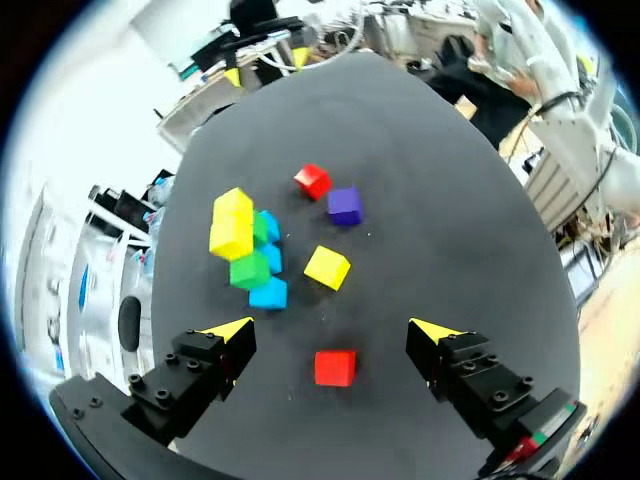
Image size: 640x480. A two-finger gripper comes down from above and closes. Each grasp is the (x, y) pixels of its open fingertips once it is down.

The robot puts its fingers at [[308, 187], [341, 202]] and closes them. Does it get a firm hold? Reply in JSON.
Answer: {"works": false, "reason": "finger_hits_object"}

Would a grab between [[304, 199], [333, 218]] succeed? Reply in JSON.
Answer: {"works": false, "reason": "finger_hits_object"}

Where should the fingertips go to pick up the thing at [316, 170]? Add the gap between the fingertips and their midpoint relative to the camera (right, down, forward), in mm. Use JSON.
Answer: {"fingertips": [[302, 201], [330, 172]], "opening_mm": 55, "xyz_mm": [-17, -76, 270]}

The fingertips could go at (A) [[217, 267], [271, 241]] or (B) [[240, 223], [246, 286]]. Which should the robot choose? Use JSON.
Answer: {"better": "A", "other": "finger_hits_object"}

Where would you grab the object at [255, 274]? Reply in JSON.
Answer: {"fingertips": [[223, 275], [256, 199]]}

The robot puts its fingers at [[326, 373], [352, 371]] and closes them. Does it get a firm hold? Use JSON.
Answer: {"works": false, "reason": "too_narrow"}

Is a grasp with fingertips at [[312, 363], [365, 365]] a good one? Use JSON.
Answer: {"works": true}

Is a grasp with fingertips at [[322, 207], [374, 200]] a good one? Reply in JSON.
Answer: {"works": true}

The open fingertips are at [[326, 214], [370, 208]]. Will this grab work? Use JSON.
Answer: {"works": true}

